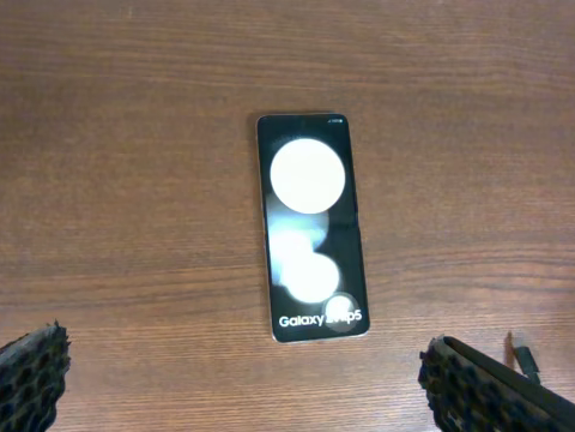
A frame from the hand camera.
**Question:** Please estimate the real-world length of the phone @ column 318, row 288, taking its longest visible dimension. Roughly is fine.
**Answer:** 16 centimetres

